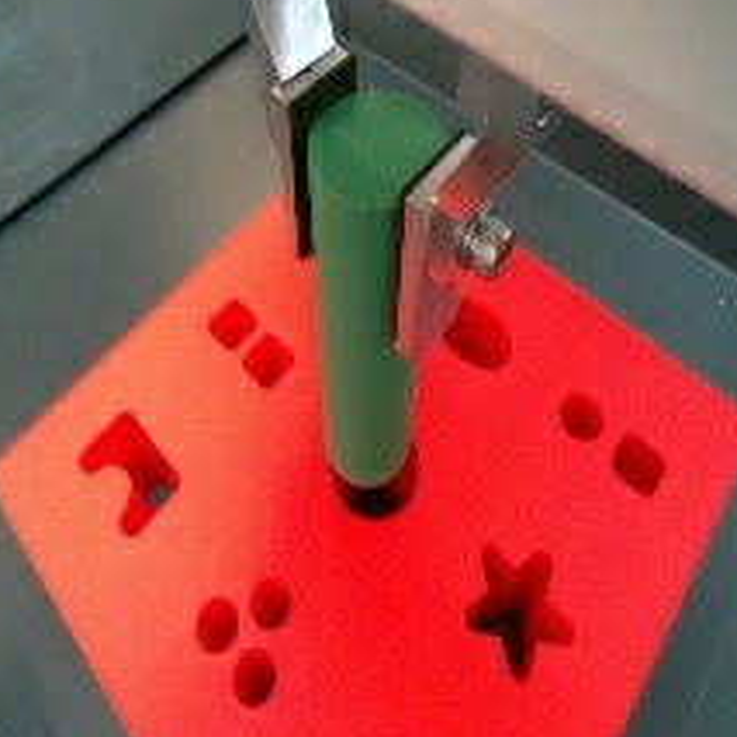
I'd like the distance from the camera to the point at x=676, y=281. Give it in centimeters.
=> 32.7 centimeters.
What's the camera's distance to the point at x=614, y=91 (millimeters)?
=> 72 millimeters.
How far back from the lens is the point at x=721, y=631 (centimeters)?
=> 23.7 centimeters.
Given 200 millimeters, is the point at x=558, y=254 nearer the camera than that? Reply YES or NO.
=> NO.
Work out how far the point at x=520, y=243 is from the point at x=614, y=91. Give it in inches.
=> 11.0 inches.
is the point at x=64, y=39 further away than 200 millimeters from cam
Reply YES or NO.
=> YES.
